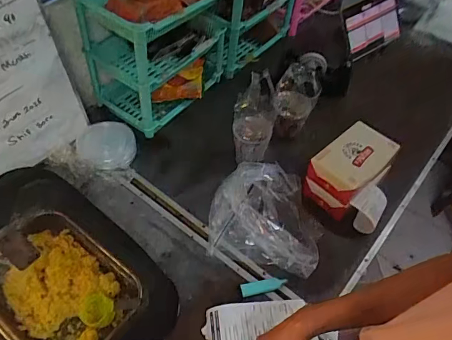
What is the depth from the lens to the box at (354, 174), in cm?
92.3
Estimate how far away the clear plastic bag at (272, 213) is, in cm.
87.4
